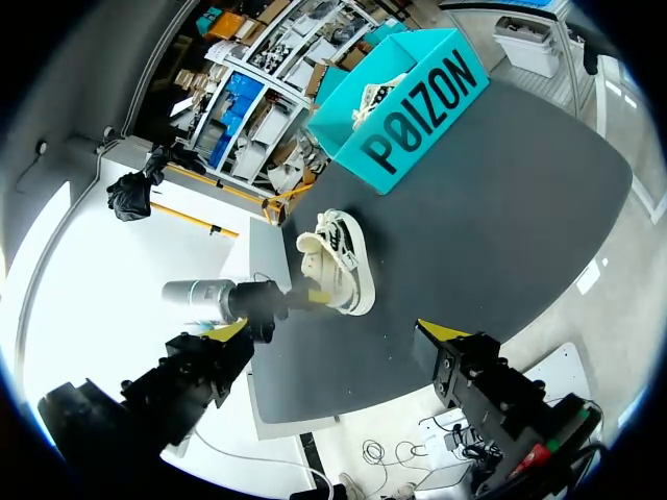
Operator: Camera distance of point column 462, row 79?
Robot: About 287 millimeters
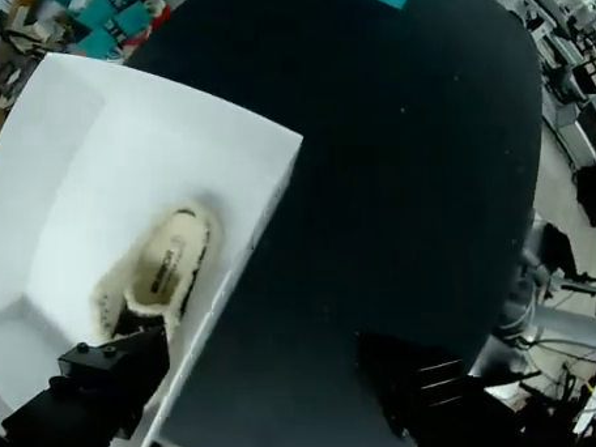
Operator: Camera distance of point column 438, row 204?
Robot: About 331 millimeters
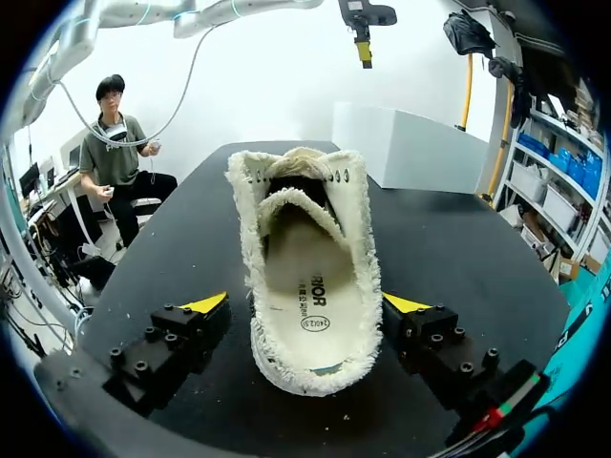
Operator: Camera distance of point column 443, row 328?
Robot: About 62 millimeters
